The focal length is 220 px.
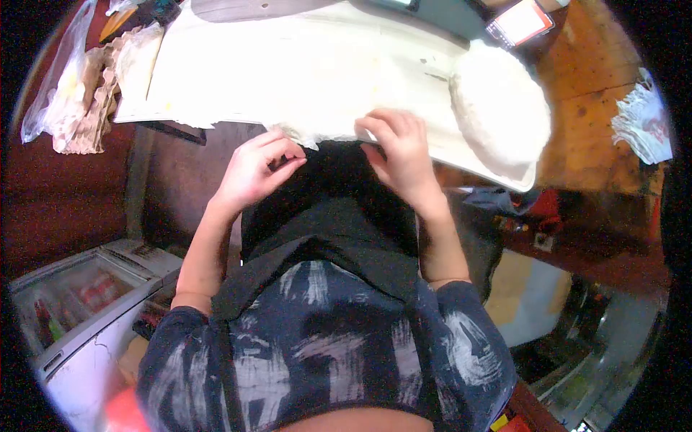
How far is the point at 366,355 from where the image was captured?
16.5cm

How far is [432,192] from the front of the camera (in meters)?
0.27

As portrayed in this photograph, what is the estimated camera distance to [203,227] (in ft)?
0.84

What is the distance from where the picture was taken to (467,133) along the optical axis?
288mm

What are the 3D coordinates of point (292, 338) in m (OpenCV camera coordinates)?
(-0.043, 0.106, 0.168)

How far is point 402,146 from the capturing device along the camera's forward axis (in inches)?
9.20

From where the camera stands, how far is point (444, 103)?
11.46 inches

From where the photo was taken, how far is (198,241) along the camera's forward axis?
259 millimetres

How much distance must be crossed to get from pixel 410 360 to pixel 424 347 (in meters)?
0.02

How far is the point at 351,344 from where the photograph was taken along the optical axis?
0.17 meters

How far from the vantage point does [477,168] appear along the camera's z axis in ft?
0.99

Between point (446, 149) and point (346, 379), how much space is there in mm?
320

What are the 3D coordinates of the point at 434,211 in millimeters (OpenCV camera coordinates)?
(123, -6, 275)

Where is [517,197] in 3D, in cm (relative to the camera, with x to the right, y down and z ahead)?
(62.5, -6.5, 60.2)
